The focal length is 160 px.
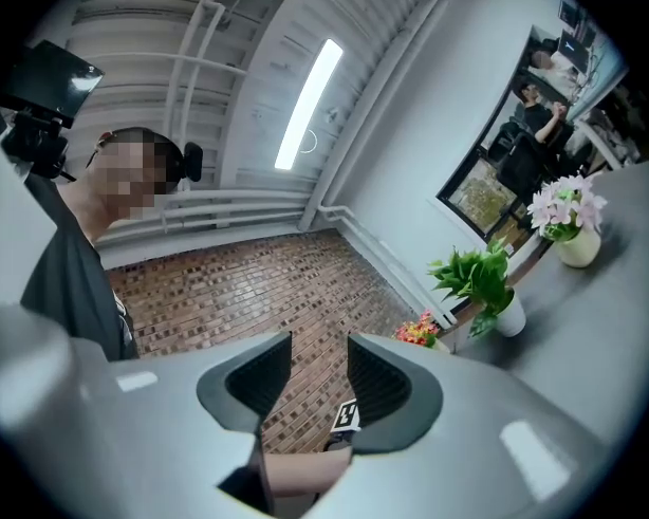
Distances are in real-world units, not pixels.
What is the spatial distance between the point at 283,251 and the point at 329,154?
1.759 metres

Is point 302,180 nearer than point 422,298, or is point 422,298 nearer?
point 422,298

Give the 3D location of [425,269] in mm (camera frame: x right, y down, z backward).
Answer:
(1438, 139, -2084)

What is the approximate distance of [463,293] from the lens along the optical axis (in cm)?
32.8

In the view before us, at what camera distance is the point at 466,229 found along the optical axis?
163.5 cm

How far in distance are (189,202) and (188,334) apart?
1336mm

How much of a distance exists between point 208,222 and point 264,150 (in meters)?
1.090

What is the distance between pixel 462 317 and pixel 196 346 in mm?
2892

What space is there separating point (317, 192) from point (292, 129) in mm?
1041

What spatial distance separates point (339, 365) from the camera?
1.290m

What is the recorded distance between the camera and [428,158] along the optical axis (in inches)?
68.27

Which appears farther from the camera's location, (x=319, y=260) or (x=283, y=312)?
(x=319, y=260)

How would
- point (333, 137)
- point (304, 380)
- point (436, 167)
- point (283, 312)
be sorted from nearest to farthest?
point (304, 380) → point (283, 312) → point (436, 167) → point (333, 137)

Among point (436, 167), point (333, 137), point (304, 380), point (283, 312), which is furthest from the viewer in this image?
point (333, 137)

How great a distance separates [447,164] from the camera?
5.280ft

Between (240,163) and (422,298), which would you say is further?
(422,298)

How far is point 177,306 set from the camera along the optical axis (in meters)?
0.967

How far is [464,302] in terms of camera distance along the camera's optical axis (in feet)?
5.726

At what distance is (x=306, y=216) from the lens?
91.61 inches

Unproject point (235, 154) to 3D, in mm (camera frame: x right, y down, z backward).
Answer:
(-850, -1004, -1246)

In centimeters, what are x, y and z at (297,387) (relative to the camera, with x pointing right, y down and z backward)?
(-19.6, 97.0, -102.1)

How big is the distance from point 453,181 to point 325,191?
1780mm

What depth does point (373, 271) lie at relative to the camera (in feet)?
8.505
